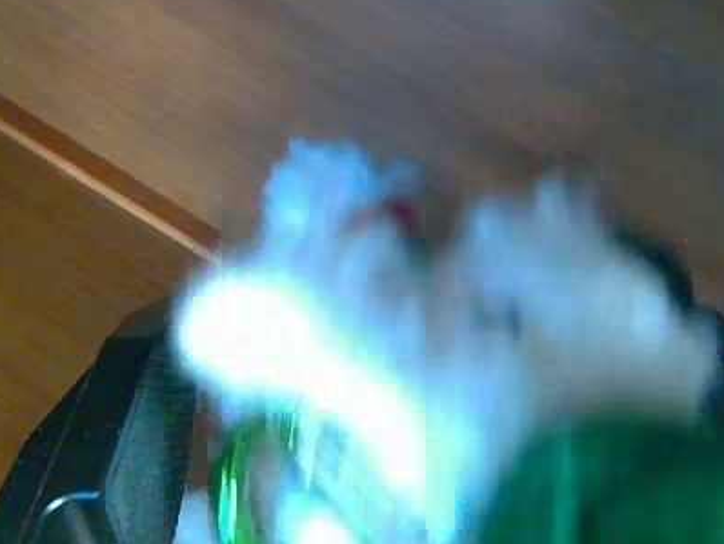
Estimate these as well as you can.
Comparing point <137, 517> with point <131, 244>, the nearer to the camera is point <137, 517>.
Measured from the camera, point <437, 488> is 7.7 cm away.
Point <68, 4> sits 25.8 cm from the camera.
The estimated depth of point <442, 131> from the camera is 23.2 cm.
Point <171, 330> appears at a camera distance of 8.8 cm.
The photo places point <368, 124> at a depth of 23.8 cm.
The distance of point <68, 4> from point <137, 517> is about 23.4 cm.
